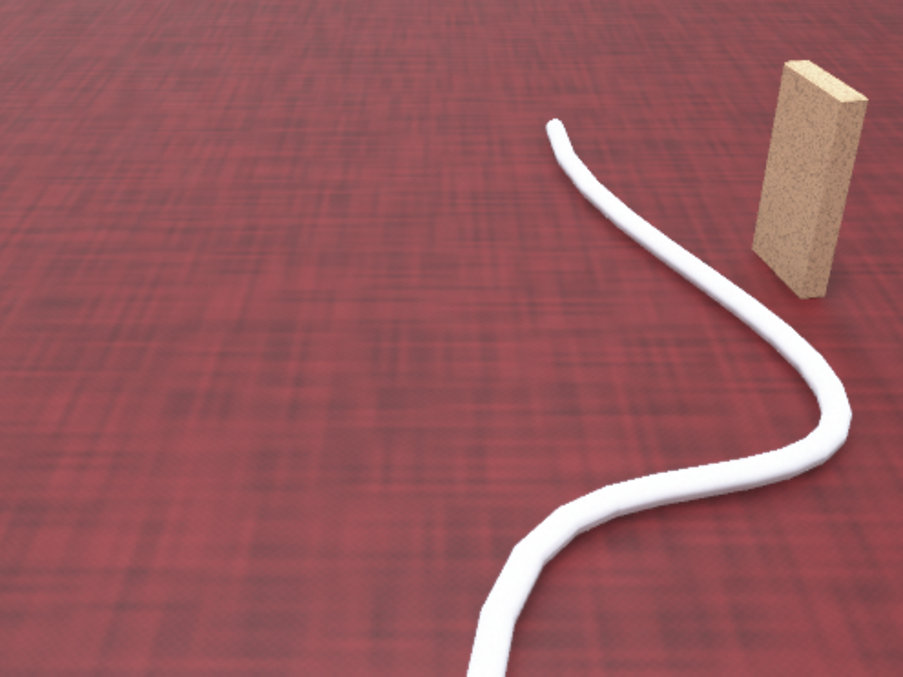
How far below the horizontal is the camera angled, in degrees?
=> 32°.
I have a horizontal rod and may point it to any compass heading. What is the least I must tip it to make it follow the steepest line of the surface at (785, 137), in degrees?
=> 90°.
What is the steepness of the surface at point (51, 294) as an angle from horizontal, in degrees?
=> 0°.
